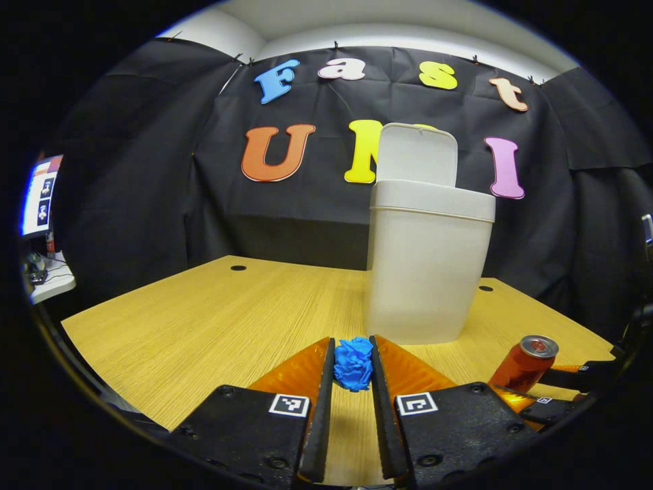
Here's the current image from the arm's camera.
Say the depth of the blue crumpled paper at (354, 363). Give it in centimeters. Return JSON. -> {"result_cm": 10.6}
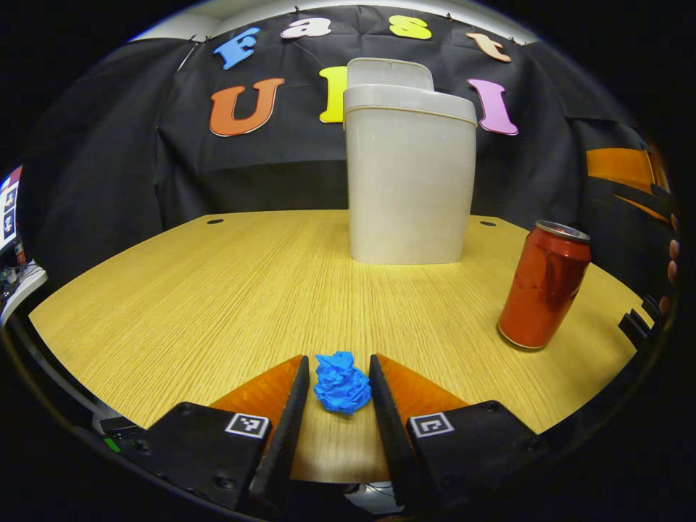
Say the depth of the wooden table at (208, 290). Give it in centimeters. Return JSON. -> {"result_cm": 24.3}
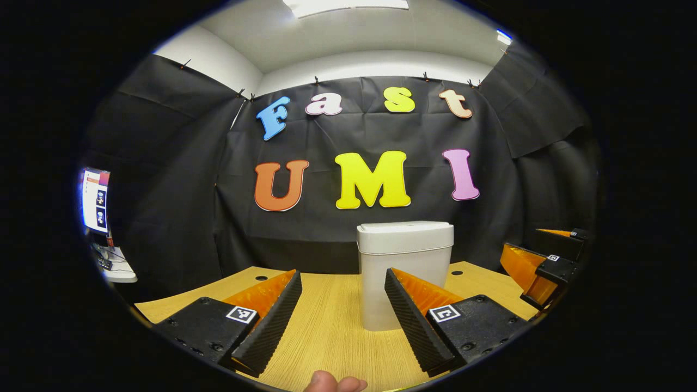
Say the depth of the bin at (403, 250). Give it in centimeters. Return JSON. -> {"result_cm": 26.9}
